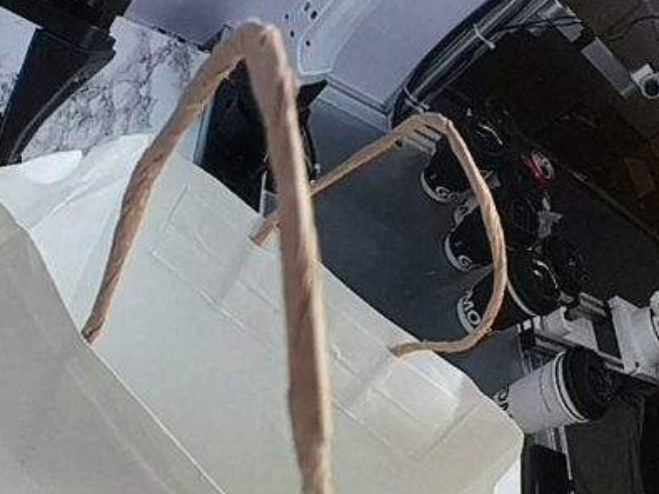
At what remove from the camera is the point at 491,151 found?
0.727 metres

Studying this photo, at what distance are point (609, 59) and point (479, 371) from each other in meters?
0.479

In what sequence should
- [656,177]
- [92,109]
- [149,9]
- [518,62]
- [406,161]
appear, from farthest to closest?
[656,177], [518,62], [406,161], [149,9], [92,109]

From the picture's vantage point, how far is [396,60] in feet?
2.582

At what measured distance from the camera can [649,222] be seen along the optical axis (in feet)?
12.177

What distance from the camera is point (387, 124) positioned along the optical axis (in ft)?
2.762

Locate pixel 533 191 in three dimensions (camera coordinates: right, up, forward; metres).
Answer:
(0.282, 0.078, 0.747)

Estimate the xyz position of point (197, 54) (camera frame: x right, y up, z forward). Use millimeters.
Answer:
(-166, 243, 671)

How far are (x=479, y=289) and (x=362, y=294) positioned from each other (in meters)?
0.163

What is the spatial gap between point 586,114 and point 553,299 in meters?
2.906

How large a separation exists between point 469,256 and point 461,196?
0.110 meters

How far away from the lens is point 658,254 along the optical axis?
367.1cm

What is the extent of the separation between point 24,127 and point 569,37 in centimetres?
71.4

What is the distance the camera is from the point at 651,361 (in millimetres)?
885

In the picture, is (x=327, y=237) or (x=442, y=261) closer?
(x=327, y=237)

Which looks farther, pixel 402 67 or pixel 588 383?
pixel 402 67

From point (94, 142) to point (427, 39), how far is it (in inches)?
18.86

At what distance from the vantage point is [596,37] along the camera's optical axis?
69.0 centimetres

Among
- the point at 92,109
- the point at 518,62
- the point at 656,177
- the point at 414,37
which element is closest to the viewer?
the point at 92,109

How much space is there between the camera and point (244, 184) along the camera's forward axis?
1.968 ft

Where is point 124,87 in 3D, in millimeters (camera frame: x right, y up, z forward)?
(-226, 175, 576)

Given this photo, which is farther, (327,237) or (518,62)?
(518,62)

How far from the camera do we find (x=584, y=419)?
56.8cm
